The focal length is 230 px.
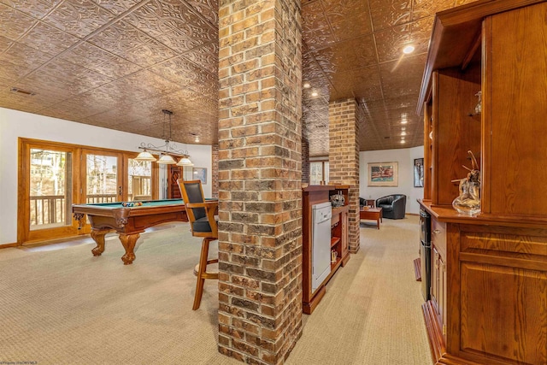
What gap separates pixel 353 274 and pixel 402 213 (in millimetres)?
6035

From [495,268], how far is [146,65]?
3728mm

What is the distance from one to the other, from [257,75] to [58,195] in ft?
20.7

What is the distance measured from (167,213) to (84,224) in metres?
3.39

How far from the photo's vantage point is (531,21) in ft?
4.11

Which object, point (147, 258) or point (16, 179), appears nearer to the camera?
point (147, 258)

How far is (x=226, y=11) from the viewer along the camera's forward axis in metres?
1.57

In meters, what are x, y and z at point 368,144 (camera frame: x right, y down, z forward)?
(3.56, -1.41, 8.64)

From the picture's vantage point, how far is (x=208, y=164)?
8594 millimetres

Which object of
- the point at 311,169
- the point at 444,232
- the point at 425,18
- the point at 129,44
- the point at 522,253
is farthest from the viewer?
the point at 311,169

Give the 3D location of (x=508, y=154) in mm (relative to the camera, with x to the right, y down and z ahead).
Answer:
(1292, -155, 1269)

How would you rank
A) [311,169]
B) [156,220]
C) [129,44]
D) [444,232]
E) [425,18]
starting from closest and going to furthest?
[444,232], [425,18], [129,44], [156,220], [311,169]

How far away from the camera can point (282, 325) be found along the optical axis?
147 centimetres

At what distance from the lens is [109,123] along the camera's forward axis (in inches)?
218

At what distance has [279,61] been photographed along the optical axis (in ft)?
4.69

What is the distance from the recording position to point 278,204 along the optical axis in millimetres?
1412

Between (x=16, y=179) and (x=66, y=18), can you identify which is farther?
(x=16, y=179)

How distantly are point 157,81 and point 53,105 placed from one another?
8.55 feet

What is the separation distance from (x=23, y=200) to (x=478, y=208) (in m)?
7.12

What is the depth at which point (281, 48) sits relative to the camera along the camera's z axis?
1.47 meters

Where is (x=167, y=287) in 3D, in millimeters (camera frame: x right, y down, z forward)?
(-1203, 1199, 2637)

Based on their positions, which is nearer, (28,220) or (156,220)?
(156,220)

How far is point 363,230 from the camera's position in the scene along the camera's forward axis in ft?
19.6
